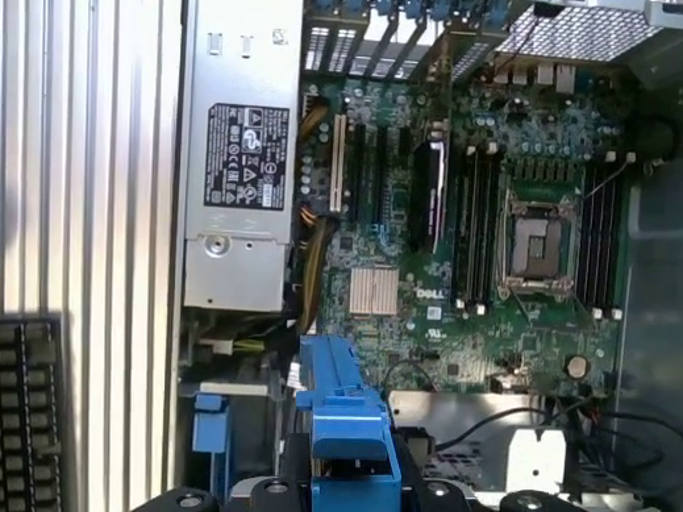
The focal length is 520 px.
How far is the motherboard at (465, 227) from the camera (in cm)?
49.3
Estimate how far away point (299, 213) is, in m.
0.45
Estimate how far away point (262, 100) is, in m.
0.32
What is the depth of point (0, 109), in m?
0.48
